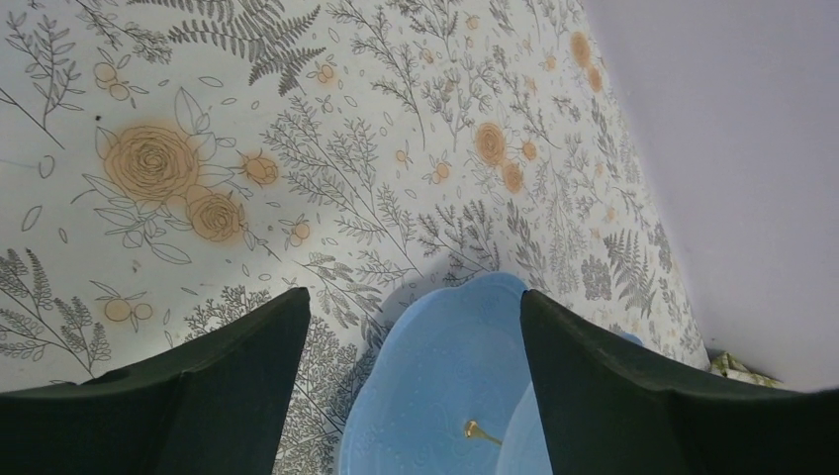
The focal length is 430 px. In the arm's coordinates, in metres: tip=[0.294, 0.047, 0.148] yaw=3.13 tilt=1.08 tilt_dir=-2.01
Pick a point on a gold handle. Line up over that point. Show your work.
Gold handle: pixel (473, 430)
Spot straight below the gripper: (273, 282)
Offset right in the picture ≈ 0.160 m
Offset up in the picture ≈ -0.122 m
Picture right, in the arm's axes = (cos(yaw), sin(yaw)) = (cos(3.13), sin(3.13)) = (-1.000, 0.012)
Picture up, in the arm's axes = (-sin(yaw), cos(yaw)) = (-0.012, -1.000)
Move = offset right × picture right + offset up × picture up = 0.160 × (-1.000, 0.012) + (-0.122) × (-0.012, -1.000) = (-0.159, 0.124) m
New position = tip + move = (0.294, 0.047) + (-0.159, 0.124) = (0.135, 0.171) m
Distance to move = √((-0.159)² + 0.124²) = 0.202 m
Already lined up (within 0.02 m)? 0.202 ≥ 0.02, so no
